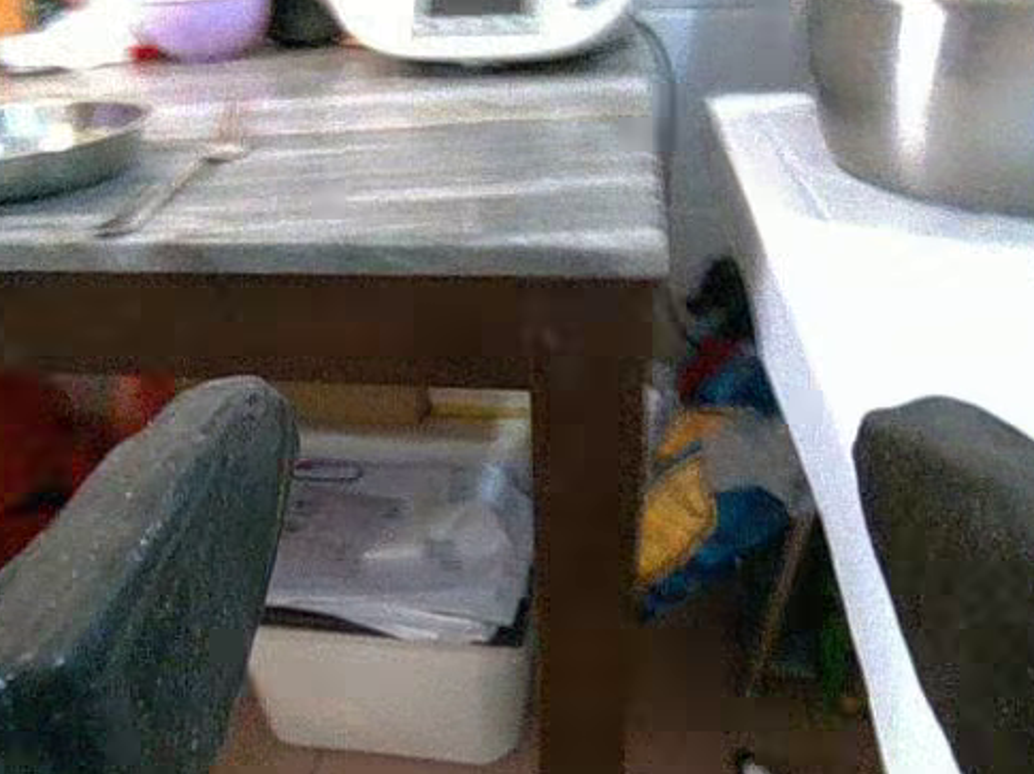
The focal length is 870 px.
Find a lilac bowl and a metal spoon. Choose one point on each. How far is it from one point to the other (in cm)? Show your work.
Lilac bowl: at (195, 22), depth ≈ 86.3 cm
Metal spoon: at (229, 146), depth ≈ 56.8 cm
Difference in the image plane ≈ 23.4 cm
Depth difference = 86.3 − 56.8 = 29.5 cm
Total distance = √(difference in the image plane² + depth difference²) = √(23.4² + 29.5²) = 37.7 cm
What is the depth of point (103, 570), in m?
0.063
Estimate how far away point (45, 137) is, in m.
0.566
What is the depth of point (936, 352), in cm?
29.0
